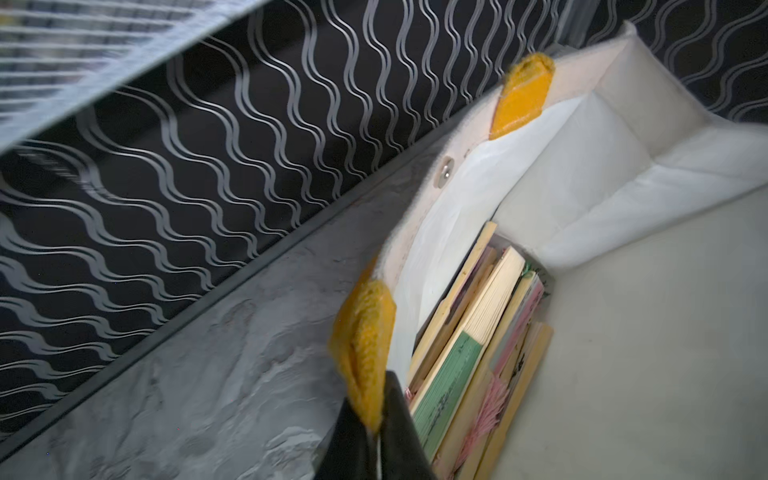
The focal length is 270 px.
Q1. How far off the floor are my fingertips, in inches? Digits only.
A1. 9.7

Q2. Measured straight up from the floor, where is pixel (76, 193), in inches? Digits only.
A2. 7.4

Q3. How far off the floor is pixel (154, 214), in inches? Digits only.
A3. 5.1

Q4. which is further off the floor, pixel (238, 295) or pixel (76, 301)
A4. pixel (76, 301)

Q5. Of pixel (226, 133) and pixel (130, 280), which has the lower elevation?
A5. pixel (130, 280)

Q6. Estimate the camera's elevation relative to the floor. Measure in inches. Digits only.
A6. 13.9

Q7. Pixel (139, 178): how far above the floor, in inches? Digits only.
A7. 6.7

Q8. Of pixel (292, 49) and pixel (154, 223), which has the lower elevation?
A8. pixel (154, 223)

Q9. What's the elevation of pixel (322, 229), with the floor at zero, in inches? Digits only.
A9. 0.0

